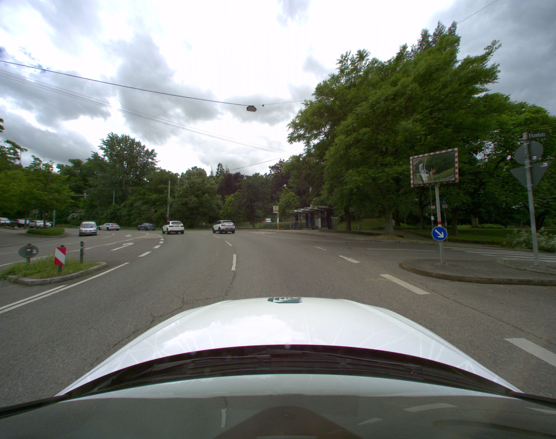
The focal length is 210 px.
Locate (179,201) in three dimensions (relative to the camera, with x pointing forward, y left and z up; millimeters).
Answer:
(43618, 21475, 3524)

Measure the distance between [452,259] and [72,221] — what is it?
82109 mm

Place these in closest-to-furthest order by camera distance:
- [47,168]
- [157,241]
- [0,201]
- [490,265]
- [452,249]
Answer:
[490,265], [452,249], [157,241], [47,168], [0,201]

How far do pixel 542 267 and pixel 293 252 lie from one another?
7498 mm

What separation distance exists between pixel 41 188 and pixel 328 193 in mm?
35179

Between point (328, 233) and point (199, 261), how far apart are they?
1326cm

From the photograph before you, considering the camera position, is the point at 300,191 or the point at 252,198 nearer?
the point at 252,198

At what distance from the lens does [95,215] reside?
180 feet

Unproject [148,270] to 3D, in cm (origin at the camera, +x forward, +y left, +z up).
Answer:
(677, 435, -169)

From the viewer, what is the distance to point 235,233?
24.3m

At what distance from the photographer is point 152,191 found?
57533mm

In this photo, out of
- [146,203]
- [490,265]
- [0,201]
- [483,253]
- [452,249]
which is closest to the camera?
[490,265]

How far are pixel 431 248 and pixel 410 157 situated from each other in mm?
6749

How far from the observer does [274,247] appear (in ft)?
38.4

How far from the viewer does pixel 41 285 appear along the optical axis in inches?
213

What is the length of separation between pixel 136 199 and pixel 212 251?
53.4 metres

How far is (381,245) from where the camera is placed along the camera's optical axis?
11.7 meters

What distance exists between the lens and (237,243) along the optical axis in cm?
1370

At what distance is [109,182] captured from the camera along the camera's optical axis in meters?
53.7

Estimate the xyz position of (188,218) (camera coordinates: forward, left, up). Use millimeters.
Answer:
(50473, 22752, 15)

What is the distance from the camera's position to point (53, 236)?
2387 centimetres

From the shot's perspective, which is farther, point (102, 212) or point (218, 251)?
point (102, 212)
